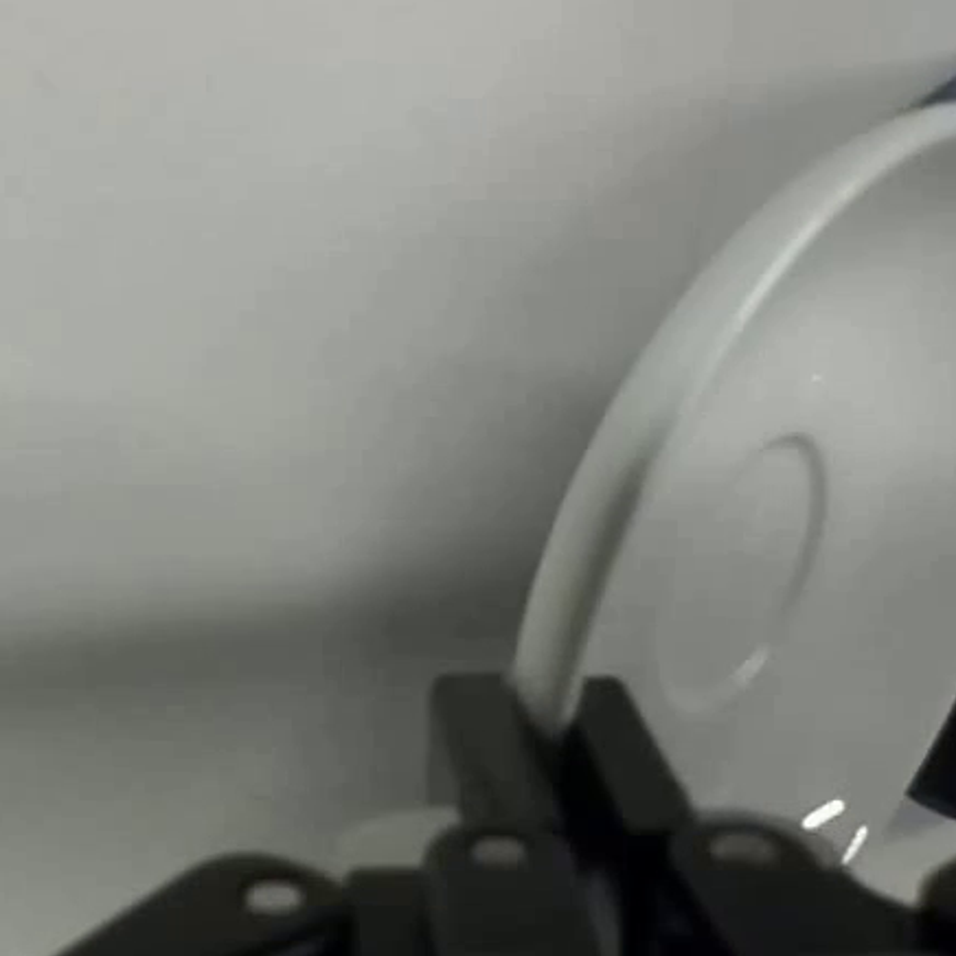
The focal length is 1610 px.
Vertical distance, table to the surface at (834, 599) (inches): 3.8
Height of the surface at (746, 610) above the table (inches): 3.8
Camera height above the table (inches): 10.0
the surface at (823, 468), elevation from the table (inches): 3.8
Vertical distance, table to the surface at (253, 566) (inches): 0.0
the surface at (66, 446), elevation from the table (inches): 0.0
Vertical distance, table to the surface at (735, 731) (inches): 4.0
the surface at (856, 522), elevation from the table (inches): 3.8
